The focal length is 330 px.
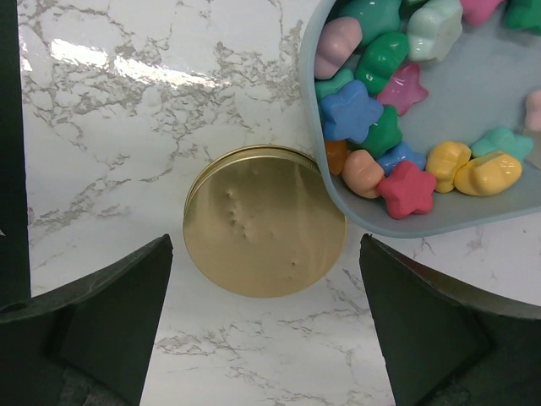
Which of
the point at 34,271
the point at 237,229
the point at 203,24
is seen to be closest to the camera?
the point at 203,24

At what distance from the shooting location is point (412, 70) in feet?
0.458

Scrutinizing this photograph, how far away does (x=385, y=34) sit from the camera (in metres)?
0.124

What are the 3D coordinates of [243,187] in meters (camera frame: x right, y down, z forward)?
(-0.012, -0.007, 0.148)

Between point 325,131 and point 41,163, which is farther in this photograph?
point 41,163

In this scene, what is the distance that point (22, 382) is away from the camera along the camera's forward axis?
0.061 m

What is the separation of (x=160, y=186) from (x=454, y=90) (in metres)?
0.146

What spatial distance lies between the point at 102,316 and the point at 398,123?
5.48 inches

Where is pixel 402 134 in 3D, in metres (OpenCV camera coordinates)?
(0.062, -0.032, 0.154)

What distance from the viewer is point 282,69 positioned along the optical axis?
0.479ft

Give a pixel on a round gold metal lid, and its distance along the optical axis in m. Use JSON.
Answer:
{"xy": [264, 222], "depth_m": 0.157}

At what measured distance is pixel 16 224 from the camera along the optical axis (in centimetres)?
18.0

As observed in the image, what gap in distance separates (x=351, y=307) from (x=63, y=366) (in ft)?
0.544

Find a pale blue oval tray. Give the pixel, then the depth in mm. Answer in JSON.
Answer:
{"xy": [499, 93], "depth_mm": 147}

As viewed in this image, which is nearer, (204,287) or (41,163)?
(41,163)

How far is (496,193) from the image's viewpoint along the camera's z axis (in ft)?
0.449

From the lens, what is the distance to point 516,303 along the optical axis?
0.081m

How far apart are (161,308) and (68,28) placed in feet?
0.405

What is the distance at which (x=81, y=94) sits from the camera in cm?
14.8
